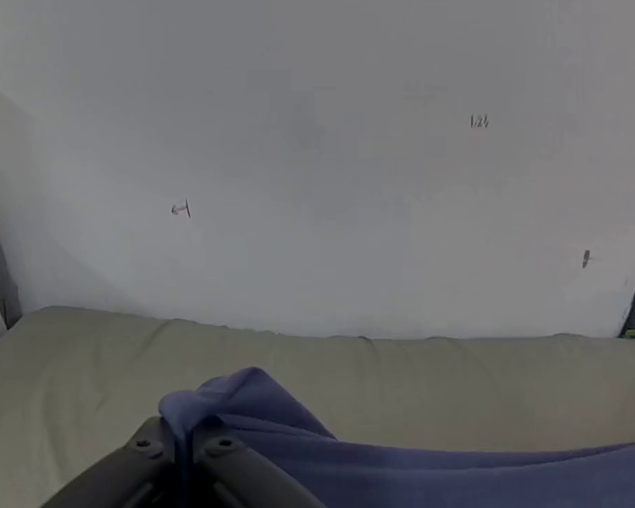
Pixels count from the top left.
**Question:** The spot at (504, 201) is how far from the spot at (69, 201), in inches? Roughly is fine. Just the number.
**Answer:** 41

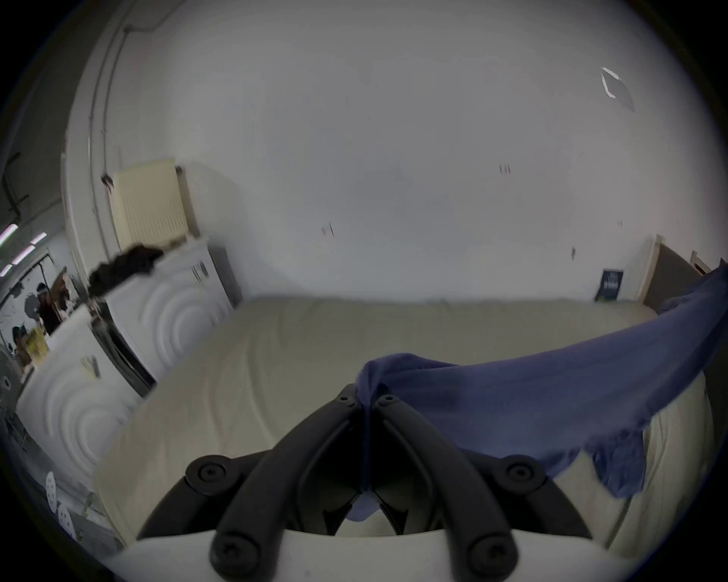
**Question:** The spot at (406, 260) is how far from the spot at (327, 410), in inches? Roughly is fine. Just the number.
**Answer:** 30

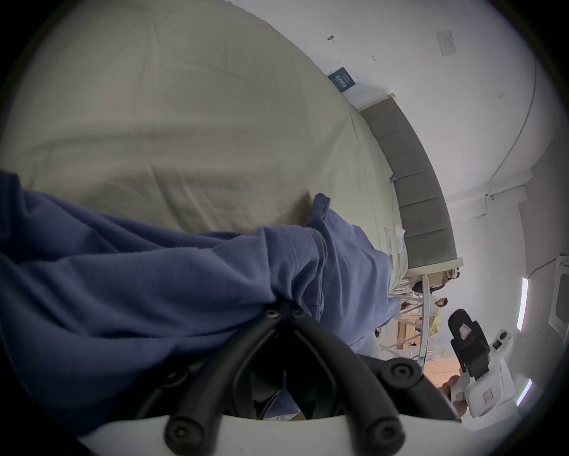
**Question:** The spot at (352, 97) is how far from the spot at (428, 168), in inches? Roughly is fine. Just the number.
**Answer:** 30

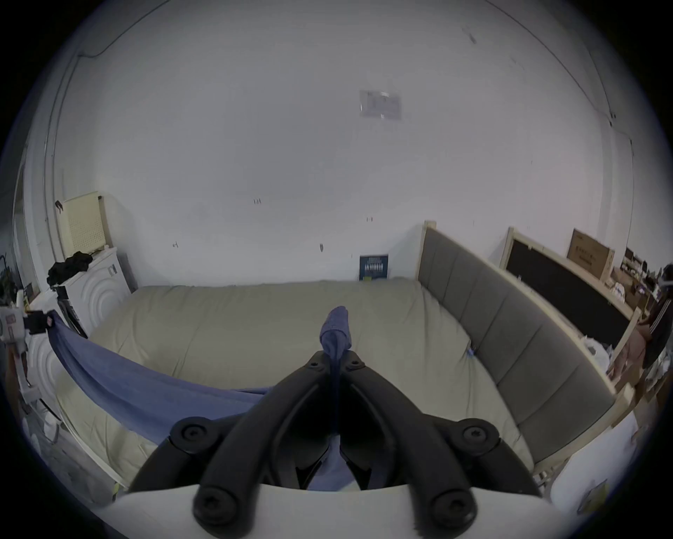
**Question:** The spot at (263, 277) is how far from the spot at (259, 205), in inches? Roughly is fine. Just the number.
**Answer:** 17

